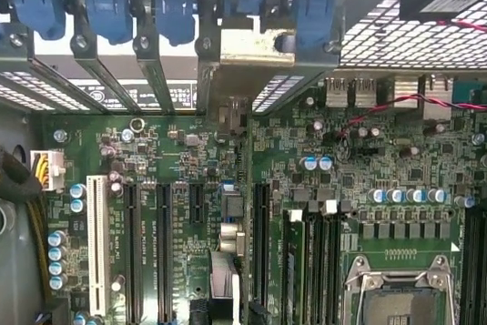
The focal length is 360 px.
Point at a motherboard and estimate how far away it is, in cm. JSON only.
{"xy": [336, 211], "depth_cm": 21.7}
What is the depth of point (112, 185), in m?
0.22
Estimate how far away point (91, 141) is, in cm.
22.4
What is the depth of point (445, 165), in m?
0.23
